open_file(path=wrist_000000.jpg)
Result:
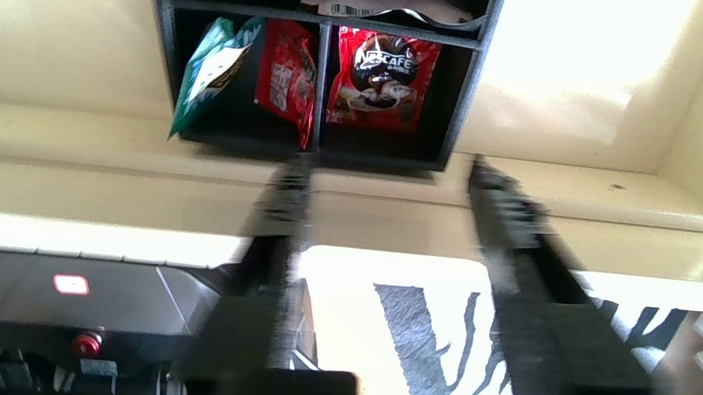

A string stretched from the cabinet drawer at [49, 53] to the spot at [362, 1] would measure 23.0 cm.
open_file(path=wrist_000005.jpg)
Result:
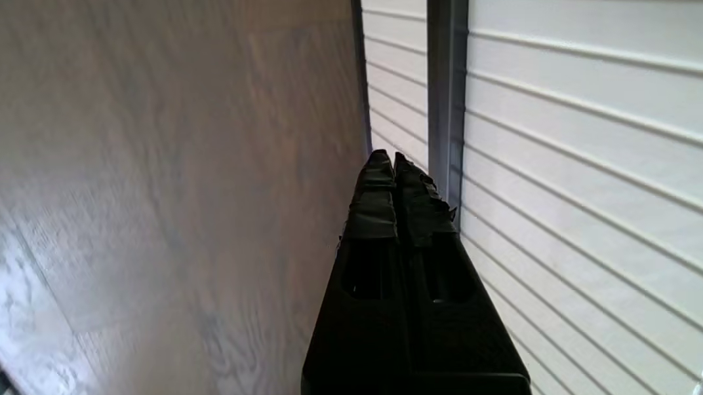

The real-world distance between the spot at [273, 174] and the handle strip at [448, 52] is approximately 32.5 cm.
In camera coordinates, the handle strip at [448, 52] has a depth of 22.7 cm.
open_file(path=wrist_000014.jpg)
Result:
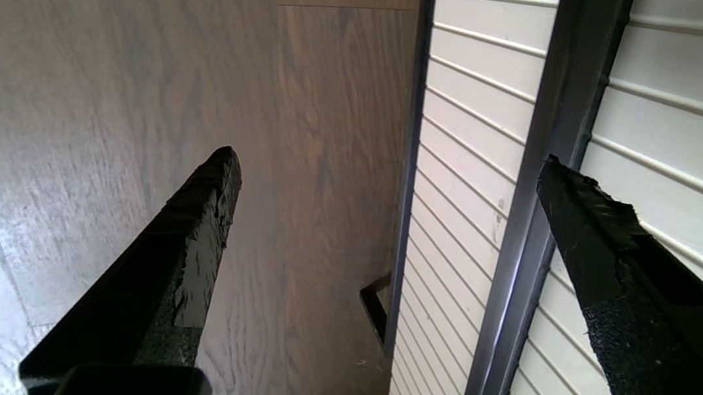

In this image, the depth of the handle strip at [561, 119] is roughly 16.2 cm.
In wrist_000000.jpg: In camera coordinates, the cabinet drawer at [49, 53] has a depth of 29.4 cm.
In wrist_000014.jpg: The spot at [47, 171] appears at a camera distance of 36.5 cm.
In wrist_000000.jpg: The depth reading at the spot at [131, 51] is 29.2 cm.
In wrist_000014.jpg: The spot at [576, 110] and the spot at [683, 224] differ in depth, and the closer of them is the spot at [683, 224].
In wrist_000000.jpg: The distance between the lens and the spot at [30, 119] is 29.8 cm.
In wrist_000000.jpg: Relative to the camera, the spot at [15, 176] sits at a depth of 25.2 cm.
